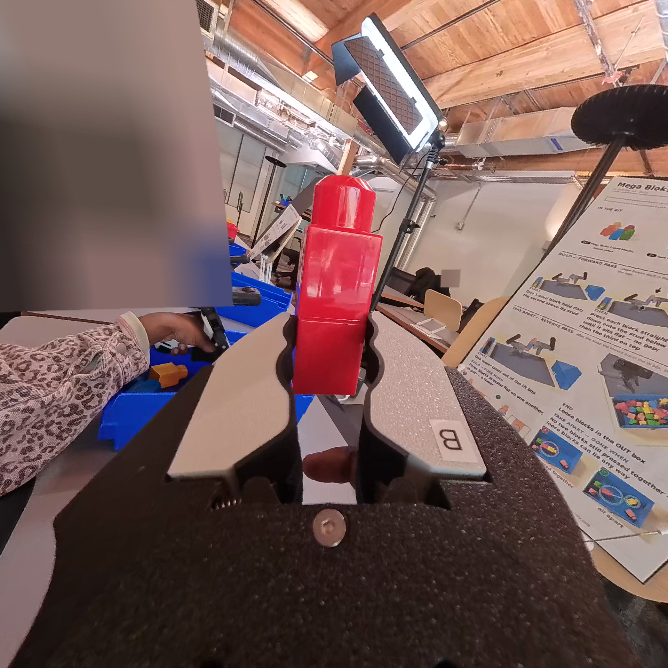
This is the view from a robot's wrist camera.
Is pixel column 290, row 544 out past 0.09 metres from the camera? no
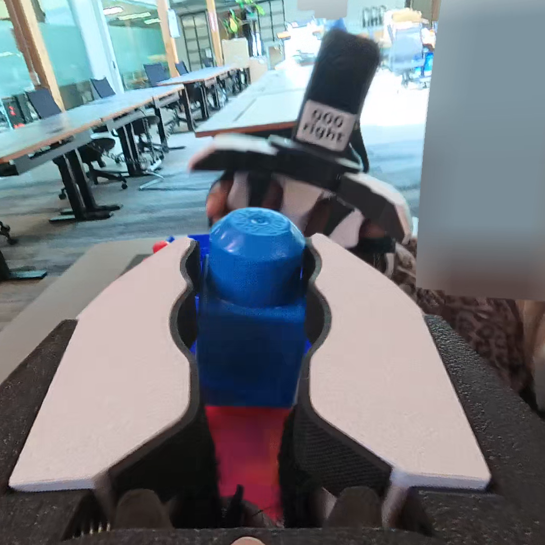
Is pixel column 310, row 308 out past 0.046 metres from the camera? yes
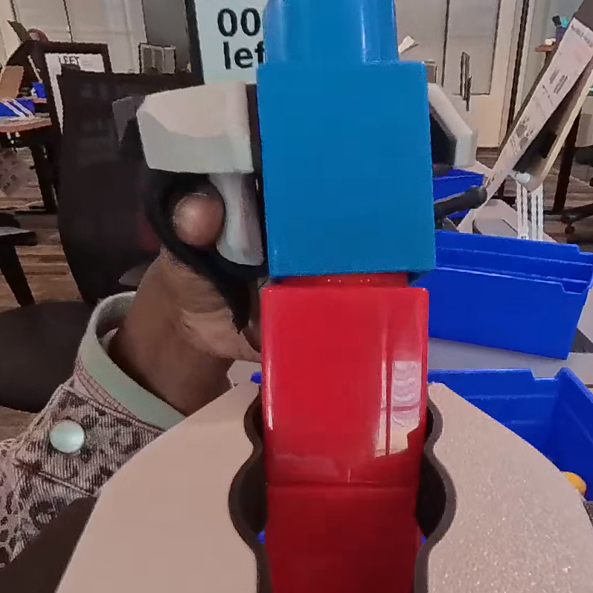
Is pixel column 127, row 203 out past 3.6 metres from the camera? no
